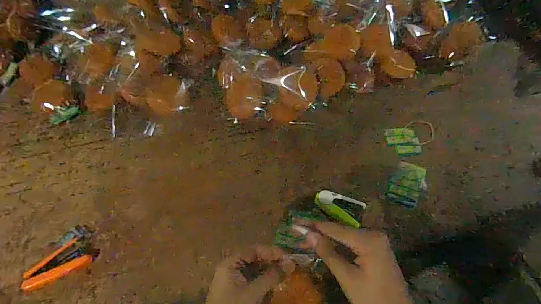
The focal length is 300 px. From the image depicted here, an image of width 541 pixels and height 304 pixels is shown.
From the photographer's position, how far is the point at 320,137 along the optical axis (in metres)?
0.594

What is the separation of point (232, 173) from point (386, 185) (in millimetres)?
286

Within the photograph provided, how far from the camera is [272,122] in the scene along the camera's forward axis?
23.94 inches

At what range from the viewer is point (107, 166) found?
1.894 feet

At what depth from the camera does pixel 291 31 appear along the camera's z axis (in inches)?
26.83

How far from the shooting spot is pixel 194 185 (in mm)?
552

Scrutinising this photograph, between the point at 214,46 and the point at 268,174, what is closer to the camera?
the point at 268,174

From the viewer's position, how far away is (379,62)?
649 millimetres

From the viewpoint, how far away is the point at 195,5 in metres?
0.689

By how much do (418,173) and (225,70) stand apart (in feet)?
1.382

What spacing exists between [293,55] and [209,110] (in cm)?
21.8

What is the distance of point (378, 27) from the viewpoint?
25.49 inches

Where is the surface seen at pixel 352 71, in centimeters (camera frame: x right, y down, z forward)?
(17.3, -17.1, 63.7)

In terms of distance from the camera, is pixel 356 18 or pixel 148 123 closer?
pixel 148 123

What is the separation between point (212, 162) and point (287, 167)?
0.471ft

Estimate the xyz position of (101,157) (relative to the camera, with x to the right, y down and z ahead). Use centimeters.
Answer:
(-32.9, 1.1, 58.4)

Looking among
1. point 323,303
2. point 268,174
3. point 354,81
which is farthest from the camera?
point 354,81

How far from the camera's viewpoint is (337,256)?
0.328m

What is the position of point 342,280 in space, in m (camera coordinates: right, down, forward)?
(0.077, 0.139, 0.325)

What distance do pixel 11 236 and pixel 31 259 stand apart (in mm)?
50

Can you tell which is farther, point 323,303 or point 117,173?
point 117,173

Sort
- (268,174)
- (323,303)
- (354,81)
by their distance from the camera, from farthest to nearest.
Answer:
(354,81)
(268,174)
(323,303)

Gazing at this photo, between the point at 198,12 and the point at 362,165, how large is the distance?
497mm
